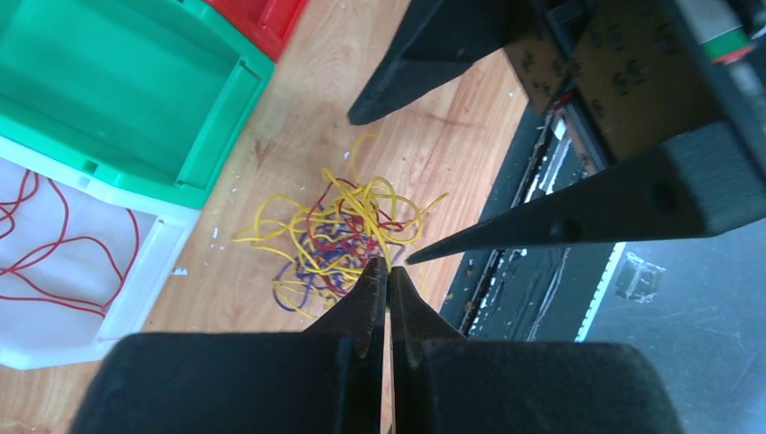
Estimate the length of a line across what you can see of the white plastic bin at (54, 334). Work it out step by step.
Real size ≈ 12.0 cm
Edges: (28, 368), (98, 181)
Apparent size = √((98 - 28)² + (368 - 181)²) = 200 px
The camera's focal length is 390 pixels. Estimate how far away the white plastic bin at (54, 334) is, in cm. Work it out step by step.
Distance = focal length × real size / apparent size = 390 × 12.0 / 200 = 23.4 cm
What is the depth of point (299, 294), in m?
0.34
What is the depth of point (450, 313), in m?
0.39
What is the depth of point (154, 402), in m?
0.03
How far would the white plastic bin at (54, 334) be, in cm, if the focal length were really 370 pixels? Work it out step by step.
Distance = focal length × real size / apparent size = 370 × 12.0 / 200 = 22.2 cm
